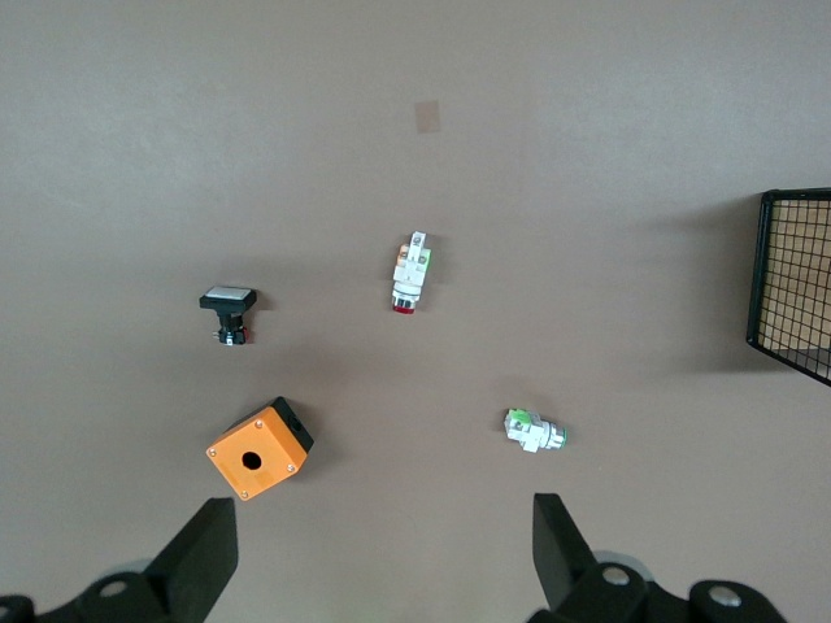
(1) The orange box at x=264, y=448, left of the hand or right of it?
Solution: left
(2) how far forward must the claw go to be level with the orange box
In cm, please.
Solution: 35.6
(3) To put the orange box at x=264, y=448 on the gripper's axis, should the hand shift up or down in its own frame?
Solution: down
